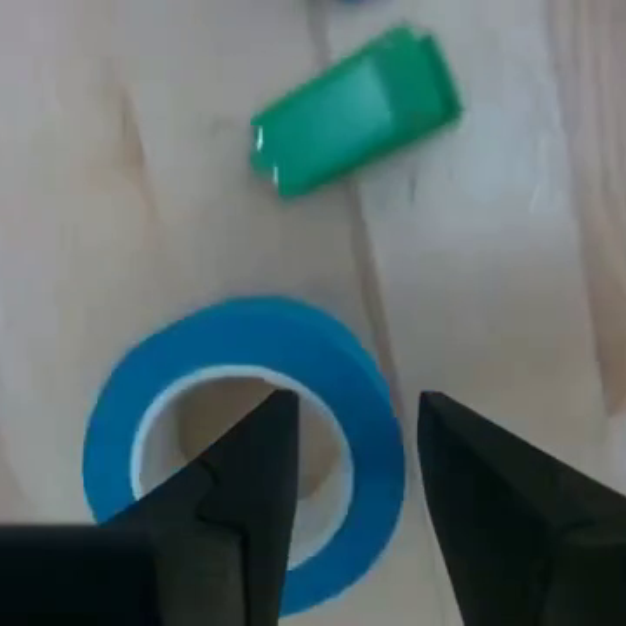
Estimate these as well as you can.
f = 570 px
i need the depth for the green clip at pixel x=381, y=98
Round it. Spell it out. four inches
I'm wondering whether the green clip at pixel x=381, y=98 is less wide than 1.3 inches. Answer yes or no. yes
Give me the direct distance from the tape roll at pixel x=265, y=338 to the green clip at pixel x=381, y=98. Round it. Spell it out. two inches
